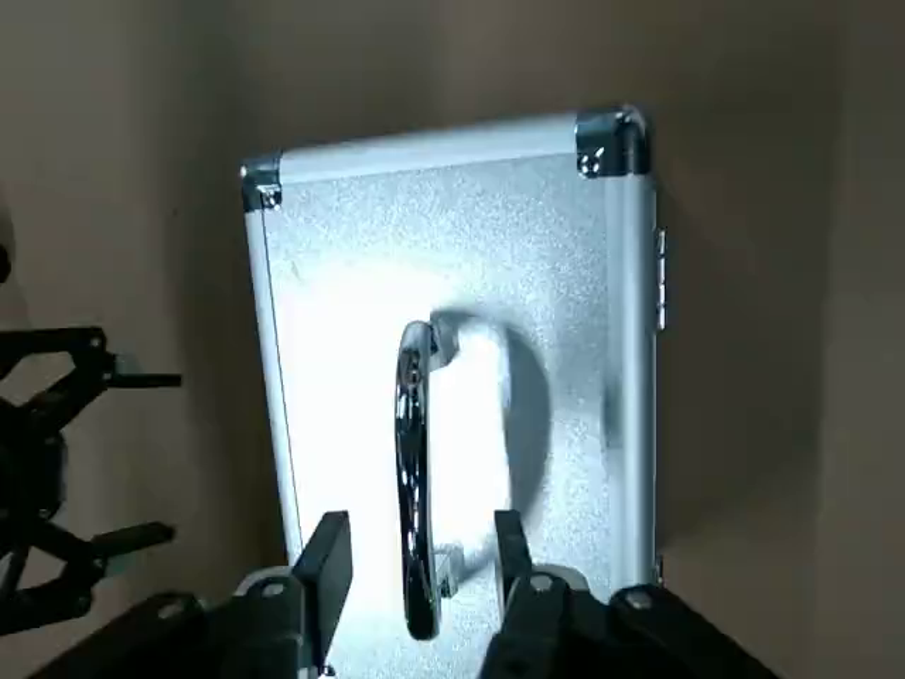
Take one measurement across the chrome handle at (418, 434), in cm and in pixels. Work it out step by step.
Physical size ≈ 9.9 cm
Opposite edges: (413, 637), (422, 321)
Size in the image = √((422 − 413)² + (637 − 321)²) = 316 px
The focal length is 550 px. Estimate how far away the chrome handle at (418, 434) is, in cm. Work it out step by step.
Depth = focal length × physical size / size in the image = 550 × 9.9 / 316 = 17.2 cm
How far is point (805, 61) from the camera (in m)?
0.28
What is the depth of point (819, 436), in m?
0.31
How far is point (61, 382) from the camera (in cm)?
33.5
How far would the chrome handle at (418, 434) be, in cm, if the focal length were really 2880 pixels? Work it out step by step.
Depth = focal length × physical size / size in the image = 2880 × 9.9 / 316 = 90.2 cm
